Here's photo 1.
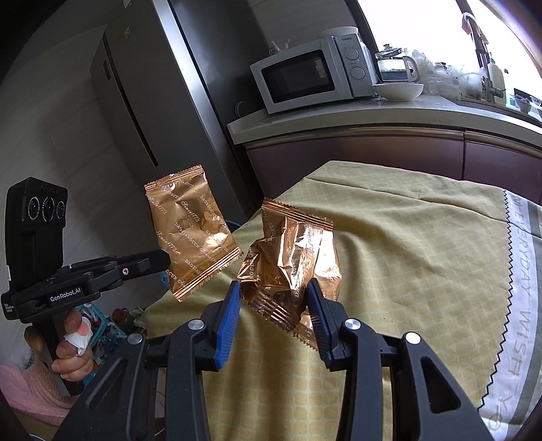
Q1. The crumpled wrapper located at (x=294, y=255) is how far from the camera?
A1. 0.137 metres.

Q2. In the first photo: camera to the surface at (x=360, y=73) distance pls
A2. 0.492 metres.

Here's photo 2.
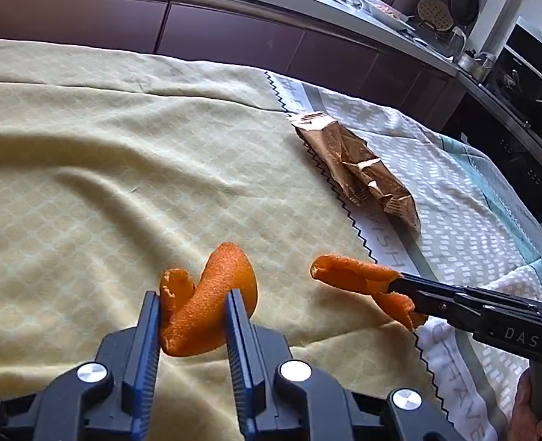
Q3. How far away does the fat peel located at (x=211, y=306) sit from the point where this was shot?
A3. 0.125 metres.

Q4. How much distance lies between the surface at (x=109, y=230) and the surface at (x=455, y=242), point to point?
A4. 0.342 metres.

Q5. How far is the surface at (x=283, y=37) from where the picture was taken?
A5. 0.722 metres.

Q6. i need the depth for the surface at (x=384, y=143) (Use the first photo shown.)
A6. 0.455 metres.

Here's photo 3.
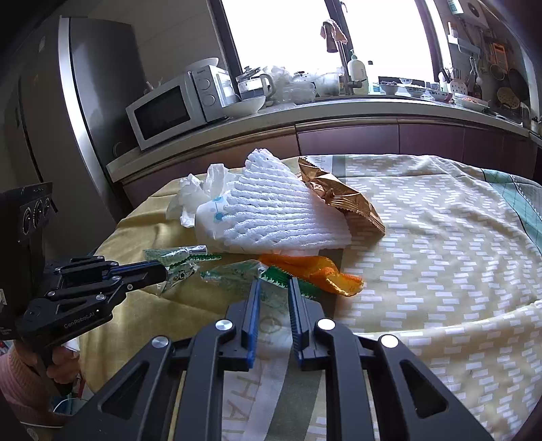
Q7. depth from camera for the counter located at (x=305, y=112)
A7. 0.524 metres.

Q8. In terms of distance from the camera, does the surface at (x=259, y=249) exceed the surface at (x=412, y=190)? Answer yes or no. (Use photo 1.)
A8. No.

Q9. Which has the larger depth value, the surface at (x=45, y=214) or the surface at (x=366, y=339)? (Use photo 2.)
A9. The surface at (x=366, y=339).

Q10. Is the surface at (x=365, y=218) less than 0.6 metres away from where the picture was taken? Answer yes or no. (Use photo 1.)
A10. Yes.

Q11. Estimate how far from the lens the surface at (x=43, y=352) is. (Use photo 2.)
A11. 0.123 metres.

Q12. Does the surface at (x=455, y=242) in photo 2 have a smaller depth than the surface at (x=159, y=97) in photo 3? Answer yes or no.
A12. Yes.

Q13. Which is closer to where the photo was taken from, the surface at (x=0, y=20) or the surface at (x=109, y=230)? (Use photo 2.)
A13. The surface at (x=109, y=230).

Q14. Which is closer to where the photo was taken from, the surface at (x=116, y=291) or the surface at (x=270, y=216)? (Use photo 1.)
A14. The surface at (x=270, y=216).

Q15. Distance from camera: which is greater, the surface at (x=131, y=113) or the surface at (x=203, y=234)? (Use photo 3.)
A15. The surface at (x=131, y=113).

